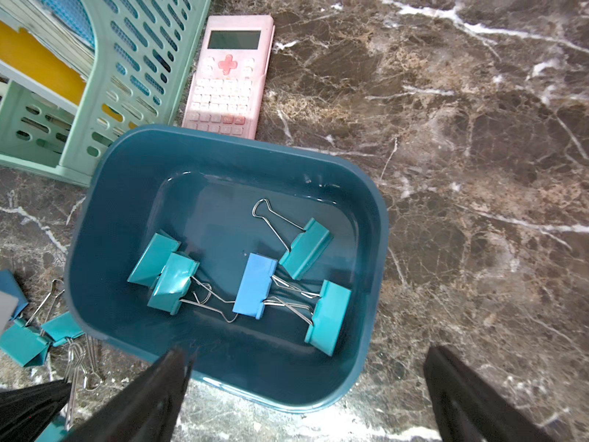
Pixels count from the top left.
<question>Describe the move, relative to the hand, that would put the fingertips at the dark blue storage box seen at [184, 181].</question>
<answer>5.1 in left, 0.2 in up, 7.6 in forward.</answer>
<question>What's the along-axis gap between the gripper tips and the pink calculator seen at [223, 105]?</question>
<answer>8.6 in.</answer>
<question>tcp to the teal binder clip seen at [162, 246] along the approach axis, how far</question>
<answer>5.7 in.</answer>
<question>Does aligning the hand with the pink calculator involve moving right?</question>
<answer>No.</answer>
<question>What's the vertical misalignment between the gripper heading and the pink calculator, seen in the wrist cam?</question>
<answer>2.9 in up.</answer>
<question>What's the horizontal offset of the teal binder clip seen at [162, 246] from the tool tip in this view?</question>
<answer>5.5 in left.</answer>
